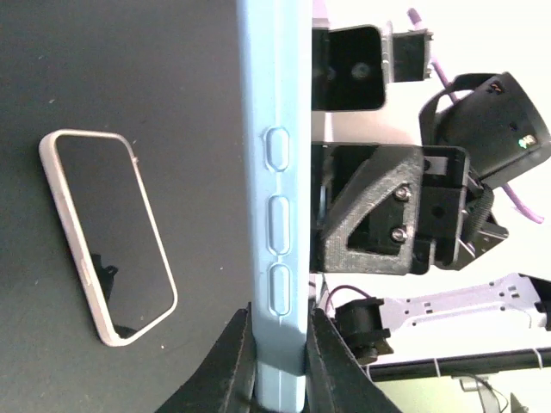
Suppose a robot drags the white phone a little to the right. Relative to the image, is that toward the centre or away from the centre?
toward the centre
If someone blew on the white phone from the side facing away from the middle of the photo, which way would it drift in the image, left or right?
right
